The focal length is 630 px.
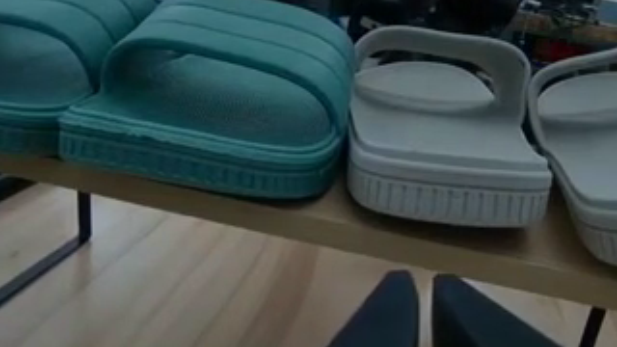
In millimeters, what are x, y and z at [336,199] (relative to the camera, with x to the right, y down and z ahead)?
(12, 10, 247)

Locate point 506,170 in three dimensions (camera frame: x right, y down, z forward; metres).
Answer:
(0.072, -0.001, 0.222)

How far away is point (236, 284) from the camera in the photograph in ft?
1.532

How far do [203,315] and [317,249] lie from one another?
0.139m

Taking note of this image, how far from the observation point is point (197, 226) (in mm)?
550

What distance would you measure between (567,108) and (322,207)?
0.524 ft

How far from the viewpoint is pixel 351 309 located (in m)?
0.455

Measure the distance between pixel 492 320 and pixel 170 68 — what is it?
211 millimetres

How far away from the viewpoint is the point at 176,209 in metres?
0.238

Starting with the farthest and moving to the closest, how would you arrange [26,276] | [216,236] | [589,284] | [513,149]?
[216,236] > [26,276] > [513,149] > [589,284]

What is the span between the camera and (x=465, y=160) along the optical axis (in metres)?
0.227

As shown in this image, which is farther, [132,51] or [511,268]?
[132,51]

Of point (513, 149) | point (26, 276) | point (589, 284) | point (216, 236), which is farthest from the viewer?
point (216, 236)

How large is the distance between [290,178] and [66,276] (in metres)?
0.279

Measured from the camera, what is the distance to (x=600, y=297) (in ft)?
0.709

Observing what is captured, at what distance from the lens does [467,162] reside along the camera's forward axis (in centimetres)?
22.7

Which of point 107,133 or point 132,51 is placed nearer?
point 107,133

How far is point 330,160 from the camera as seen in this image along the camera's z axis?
0.243m

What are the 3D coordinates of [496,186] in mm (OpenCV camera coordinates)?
(68, 5, 220)

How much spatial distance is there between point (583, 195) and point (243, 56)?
13.7cm

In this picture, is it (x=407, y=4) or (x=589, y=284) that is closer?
(x=589, y=284)

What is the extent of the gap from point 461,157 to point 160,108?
0.115 meters

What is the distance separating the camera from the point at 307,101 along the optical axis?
0.861ft
